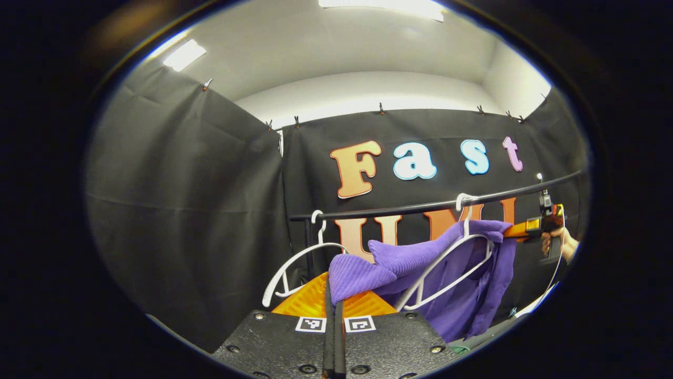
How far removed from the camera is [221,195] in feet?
1.904

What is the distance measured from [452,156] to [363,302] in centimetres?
94.6

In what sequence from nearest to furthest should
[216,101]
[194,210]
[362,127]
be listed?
[194,210] → [216,101] → [362,127]

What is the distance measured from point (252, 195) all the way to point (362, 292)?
77.9 cm

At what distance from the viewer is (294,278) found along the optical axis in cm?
77.9

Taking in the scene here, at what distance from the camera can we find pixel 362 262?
12.1cm

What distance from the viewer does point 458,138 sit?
73.7 cm

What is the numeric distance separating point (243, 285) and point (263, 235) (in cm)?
29.6

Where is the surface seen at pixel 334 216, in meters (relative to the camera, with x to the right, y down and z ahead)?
(-0.003, 0.059, 0.375)

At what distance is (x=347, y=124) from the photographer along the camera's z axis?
0.990 m

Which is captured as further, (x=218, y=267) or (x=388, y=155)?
(x=388, y=155)

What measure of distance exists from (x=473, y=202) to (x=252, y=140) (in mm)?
1043

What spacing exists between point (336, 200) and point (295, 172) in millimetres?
326

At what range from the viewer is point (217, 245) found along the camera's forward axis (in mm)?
490

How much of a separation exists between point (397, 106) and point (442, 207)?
3.176 feet

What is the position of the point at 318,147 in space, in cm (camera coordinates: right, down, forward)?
(-10.9, -32.0, 101.0)

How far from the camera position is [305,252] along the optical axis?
30.3 cm

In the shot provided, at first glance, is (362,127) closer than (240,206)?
No

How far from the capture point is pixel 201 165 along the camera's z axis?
1.671 ft

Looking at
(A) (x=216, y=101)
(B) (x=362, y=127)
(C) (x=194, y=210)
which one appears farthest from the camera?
(B) (x=362, y=127)

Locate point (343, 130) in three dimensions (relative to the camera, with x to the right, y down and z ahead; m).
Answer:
(0.045, -0.446, 0.989)

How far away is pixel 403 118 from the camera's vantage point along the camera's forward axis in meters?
0.886

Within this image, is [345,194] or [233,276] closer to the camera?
[233,276]
